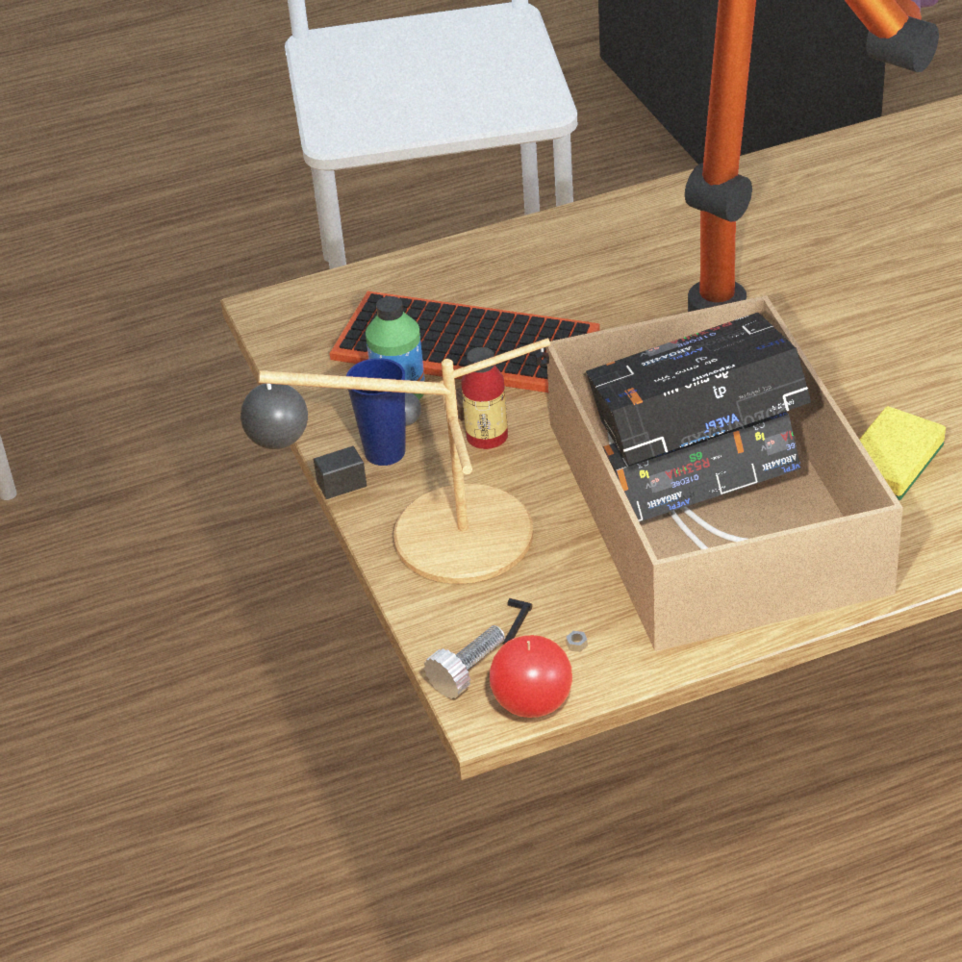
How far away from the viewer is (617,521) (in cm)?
212.8

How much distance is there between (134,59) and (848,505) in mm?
2680

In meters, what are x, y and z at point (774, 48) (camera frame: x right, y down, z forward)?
(0.548, -0.806, 3.841)

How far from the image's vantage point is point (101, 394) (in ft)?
11.63

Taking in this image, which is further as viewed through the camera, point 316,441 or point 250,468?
point 250,468

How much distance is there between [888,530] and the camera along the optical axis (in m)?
2.06

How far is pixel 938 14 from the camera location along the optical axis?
14.248 ft

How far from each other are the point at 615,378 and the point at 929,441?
0.37m

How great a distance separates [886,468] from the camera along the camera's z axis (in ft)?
7.32

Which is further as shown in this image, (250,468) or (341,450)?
(250,468)

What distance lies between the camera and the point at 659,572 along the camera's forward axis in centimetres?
201.6

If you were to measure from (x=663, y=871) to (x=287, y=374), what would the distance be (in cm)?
98.9

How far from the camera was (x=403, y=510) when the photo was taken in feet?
7.46

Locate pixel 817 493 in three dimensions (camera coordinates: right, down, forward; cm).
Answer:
(36.7, 1.3, 224.5)

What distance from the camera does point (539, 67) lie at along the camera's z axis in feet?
11.07

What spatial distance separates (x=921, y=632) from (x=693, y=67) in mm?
1334
